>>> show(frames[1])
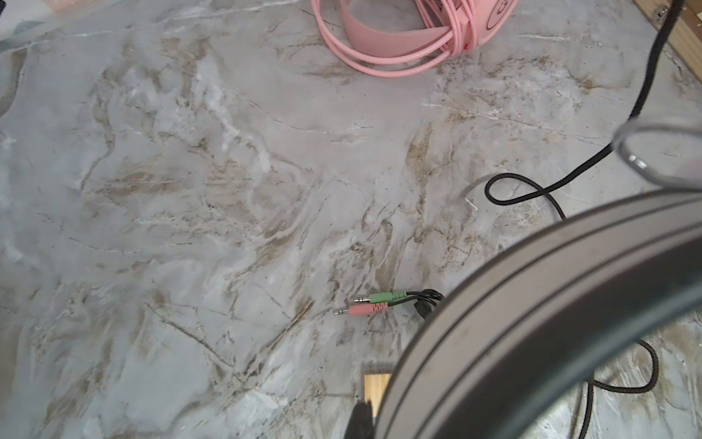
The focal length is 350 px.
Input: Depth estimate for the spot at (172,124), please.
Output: 0.370 m.
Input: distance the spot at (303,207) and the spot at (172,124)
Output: About 0.153 m apart.
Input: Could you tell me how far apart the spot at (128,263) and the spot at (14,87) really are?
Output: approx 0.208 m
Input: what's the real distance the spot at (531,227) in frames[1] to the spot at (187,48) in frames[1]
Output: Around 0.403 m.
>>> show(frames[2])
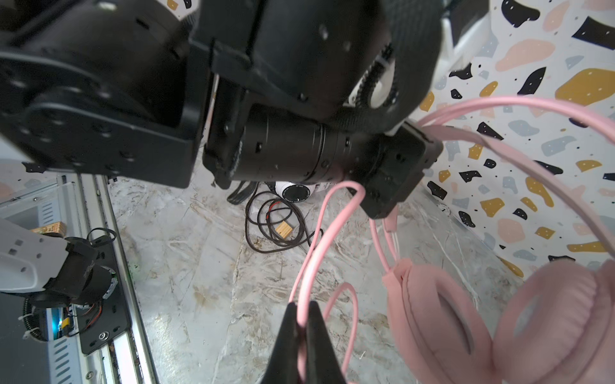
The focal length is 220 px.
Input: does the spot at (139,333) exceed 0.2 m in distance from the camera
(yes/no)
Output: yes
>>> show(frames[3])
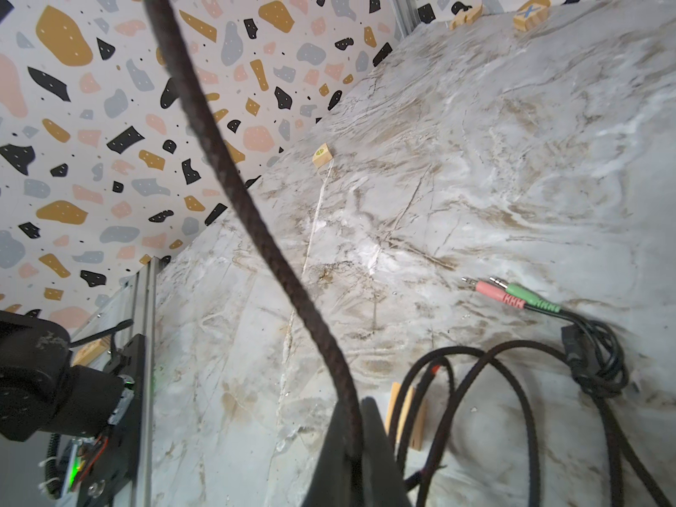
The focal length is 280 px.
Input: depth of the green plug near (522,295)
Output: About 0.189 m from the camera.
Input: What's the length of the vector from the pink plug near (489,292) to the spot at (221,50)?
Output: Looks like 0.581 m.
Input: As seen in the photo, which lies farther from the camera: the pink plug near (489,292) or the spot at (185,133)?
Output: The spot at (185,133), I'd say.
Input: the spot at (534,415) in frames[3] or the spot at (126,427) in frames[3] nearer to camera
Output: Closer: the spot at (534,415) in frames[3]
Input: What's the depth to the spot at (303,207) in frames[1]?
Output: 0.344 m.
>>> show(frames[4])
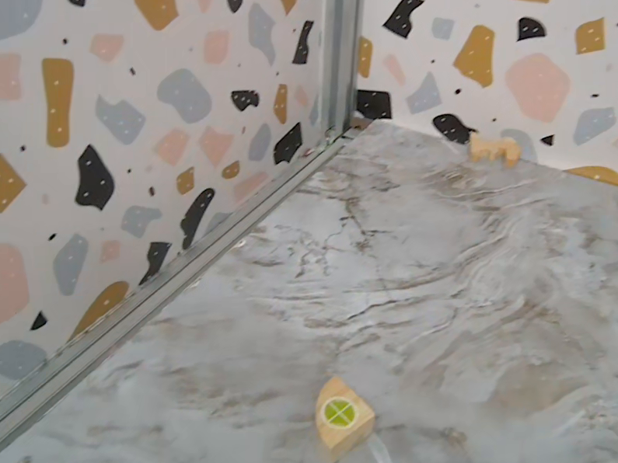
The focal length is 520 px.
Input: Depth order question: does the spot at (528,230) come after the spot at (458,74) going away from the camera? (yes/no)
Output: no
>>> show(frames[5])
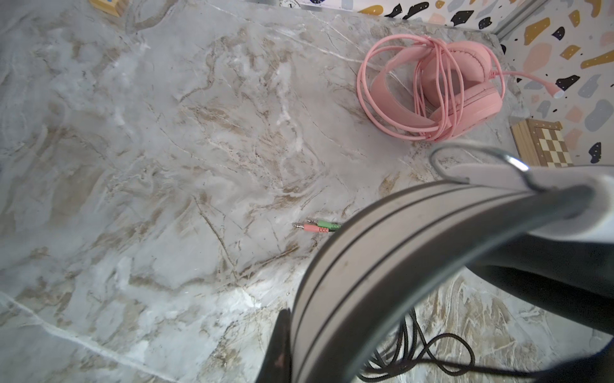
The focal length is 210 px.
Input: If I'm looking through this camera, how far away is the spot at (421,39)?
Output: Roughly 0.371 m from the viewpoint.
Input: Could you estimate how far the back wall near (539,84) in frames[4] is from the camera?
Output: About 0.508 m from the camera.
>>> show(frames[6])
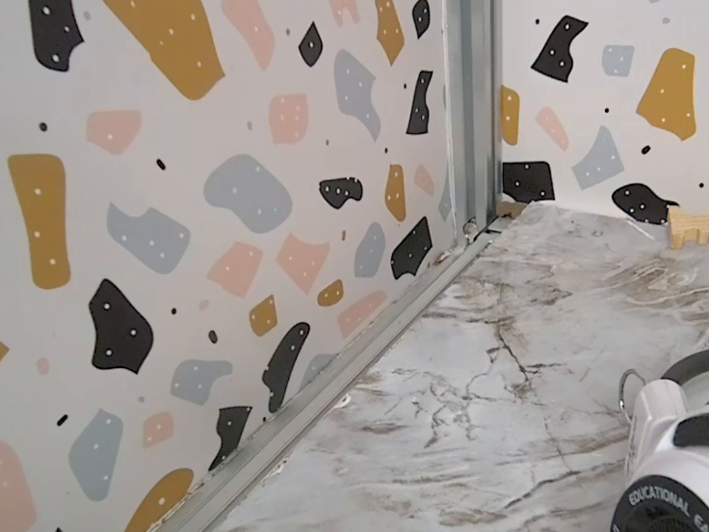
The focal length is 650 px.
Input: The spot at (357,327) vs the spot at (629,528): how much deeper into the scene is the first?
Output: Approximately 0.301 m.
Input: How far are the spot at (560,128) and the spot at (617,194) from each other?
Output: 0.064 m
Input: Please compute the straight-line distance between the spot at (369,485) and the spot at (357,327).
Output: Straight line: 0.195 m.
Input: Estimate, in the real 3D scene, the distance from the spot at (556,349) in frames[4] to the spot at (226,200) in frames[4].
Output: approx 0.302 m
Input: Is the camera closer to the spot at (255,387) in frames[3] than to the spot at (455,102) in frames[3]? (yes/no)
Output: yes
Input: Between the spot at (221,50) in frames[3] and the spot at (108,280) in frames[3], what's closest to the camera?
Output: It looks like the spot at (221,50) in frames[3] is nearer.
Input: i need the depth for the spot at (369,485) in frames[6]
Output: 0.276 m, roughly.
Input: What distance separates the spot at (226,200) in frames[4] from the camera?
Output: Roughly 0.494 m.
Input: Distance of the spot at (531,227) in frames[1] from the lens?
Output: It's about 0.338 m away.
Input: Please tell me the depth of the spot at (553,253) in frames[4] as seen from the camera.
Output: Maybe 0.395 m.
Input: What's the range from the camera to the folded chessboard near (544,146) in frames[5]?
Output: It's roughly 0.465 m from the lens.
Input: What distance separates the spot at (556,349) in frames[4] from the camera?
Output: 0.318 m or so.
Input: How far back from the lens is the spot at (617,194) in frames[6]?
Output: 0.495 m from the camera.
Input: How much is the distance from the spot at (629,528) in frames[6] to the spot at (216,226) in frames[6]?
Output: approx 0.253 m
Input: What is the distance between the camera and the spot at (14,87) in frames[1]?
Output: Its depth is about 0.380 m.
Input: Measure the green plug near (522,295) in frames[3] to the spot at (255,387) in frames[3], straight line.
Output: About 0.243 m apart.
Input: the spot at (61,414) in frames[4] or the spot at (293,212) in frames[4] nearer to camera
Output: Should be the spot at (61,414) in frames[4].
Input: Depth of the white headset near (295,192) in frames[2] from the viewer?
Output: 0.508 m.
